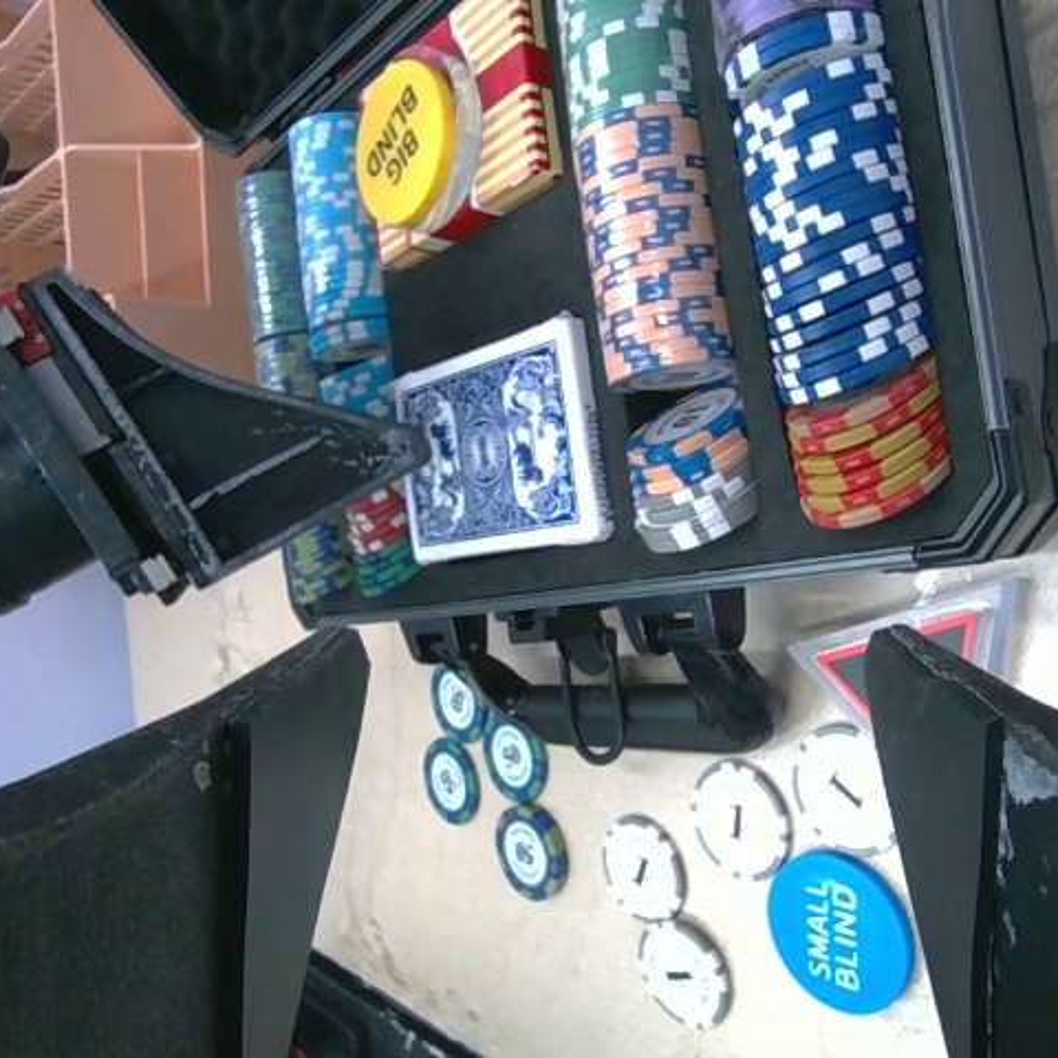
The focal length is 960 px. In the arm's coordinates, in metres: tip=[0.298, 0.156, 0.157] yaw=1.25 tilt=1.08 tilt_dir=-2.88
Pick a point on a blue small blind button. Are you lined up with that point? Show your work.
Blue small blind button: at (836, 909)
Where the gripper would land if it went straight down: (1008, 577)
Offset right in the image: about -0.052 m
Offset up in the image: about -0.107 m
Image right, in the arm's axes = (cos(yaw), sin(yaw)) = (cos(1.25), sin(1.25)) = (0.315, 0.949)
Image up, in the arm's axes = (-sin(yaw), cos(yaw)) = (-0.949, 0.315)
Move = offset right * image right + offset up * image up = -0.052 * (0.315, 0.949) + (-0.107) * (-0.949, 0.315) = (0.085, -0.083) m
New position = tip + move = (0.298, 0.156) + (0.085, -0.083) = (0.383, 0.073) m
Length of the move = sqrt(0.085^2 + (-0.083)^2) = 0.119 m
Lined up (within 0.02 m)? 0.119 >= 0.02, so no
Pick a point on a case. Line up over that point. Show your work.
Case: at (505, 281)
Where the gripper would land if it went straight down: (1008, 577)
Offset right in the image: about -0.140 m
Offset up in the image: about 0.088 m
Image right, in the arm's axes = (cos(yaw), sin(yaw)) = (cos(1.25), sin(1.25)) = (0.315, 0.949)
Image up, in the arm's axes = (-sin(yaw), cos(yaw)) = (-0.949, 0.315)
Move = offset right * image right + offset up * image up = -0.140 * (0.315, 0.949) + 0.088 * (-0.949, 0.315) = (-0.128, -0.105) m
New position = tip + move = (0.298, 0.156) + (-0.128, -0.105) = (0.170, 0.051) m
Length of the move = sqrt((-0.128)^2 + (-0.105)^2) = 0.166 m
Lined up before moving (within 0.02 m)? 0.166 >= 0.02, so no
